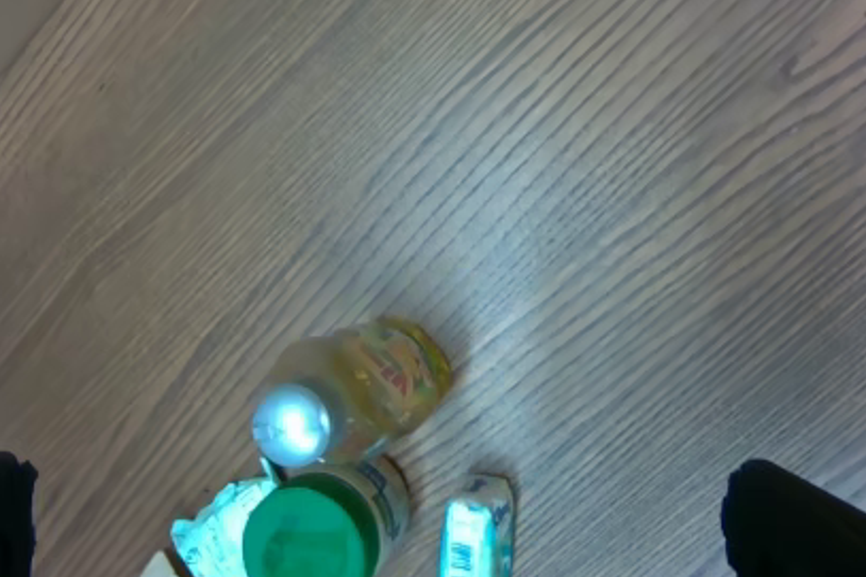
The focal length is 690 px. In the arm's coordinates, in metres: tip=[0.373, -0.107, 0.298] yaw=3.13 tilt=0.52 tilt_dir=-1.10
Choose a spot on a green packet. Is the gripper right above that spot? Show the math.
Green packet: at (479, 512)
Where the gripper would land: (536, 319)
Offset right in the picture ≈ -0.024 m
Offset up in the picture ≈ -0.092 m
Picture right, in the arm's axes = (cos(yaw), sin(yaw)) = (cos(3.13), sin(3.13)) = (-1.000, 0.012)
Picture up, in the arm's axes = (-sin(yaw), cos(yaw)) = (-0.012, -1.000)
Move = offset right × picture right + offset up × picture up = -0.024 × (-1.000, 0.012) + (-0.092) × (-0.012, -1.000) = (0.025, 0.092) m
Goal = tip + move = (0.373, -0.107) + (0.025, 0.092) = (0.398, -0.015) m
Length of the move = √(0.025² + 0.092²) = 0.095 m
Lined up (within 0.02 m)? 0.095 ≥ 0.02, so no
